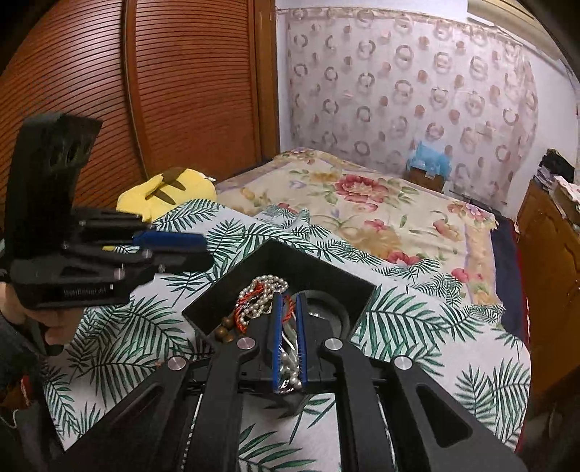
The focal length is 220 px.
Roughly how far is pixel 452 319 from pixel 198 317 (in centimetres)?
28.4

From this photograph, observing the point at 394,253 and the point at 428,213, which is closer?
the point at 394,253

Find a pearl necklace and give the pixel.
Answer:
[290, 369]

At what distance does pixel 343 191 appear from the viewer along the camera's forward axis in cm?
103.6

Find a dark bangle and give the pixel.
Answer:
(326, 308)

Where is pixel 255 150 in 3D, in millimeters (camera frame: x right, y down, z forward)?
(-204, -574, 1269)

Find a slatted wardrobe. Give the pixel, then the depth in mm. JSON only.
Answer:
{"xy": [163, 73], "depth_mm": 594}

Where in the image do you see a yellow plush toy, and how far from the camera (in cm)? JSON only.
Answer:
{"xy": [166, 189], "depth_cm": 64.1}

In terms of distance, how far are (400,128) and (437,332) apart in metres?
1.874

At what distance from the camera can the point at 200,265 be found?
15.1 cm

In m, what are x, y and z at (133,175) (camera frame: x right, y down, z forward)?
(-0.647, -0.290, 0.735)

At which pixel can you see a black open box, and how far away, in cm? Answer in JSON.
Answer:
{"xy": [290, 263], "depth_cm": 24.4}

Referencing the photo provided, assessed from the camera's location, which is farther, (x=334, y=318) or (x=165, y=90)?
(x=165, y=90)

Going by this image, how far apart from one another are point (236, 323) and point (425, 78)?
6.589ft

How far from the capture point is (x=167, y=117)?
2.364ft

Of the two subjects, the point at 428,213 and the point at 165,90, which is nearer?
the point at 165,90

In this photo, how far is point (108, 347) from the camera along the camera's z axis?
0.192m

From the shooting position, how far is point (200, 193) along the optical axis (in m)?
0.681

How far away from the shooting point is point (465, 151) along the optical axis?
1.263 metres

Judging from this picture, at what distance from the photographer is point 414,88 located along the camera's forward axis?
124.0 cm

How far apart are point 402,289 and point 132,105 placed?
0.984 m

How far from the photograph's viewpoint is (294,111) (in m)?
1.960
